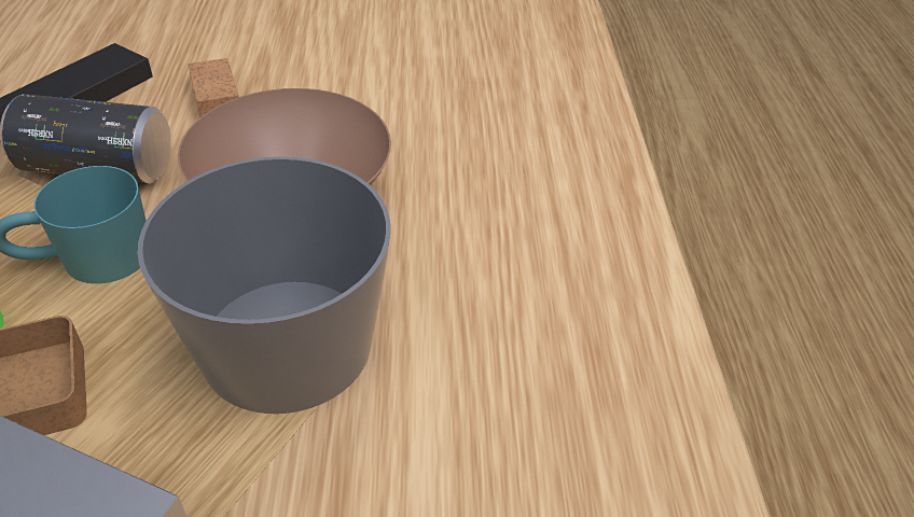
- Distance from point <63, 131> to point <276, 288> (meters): 0.232
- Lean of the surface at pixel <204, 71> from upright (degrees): 90
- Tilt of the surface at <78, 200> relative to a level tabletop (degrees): 87
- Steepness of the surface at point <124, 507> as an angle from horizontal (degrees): 0
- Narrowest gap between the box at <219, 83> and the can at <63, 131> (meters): 0.056
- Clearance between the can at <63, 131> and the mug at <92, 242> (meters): 0.035
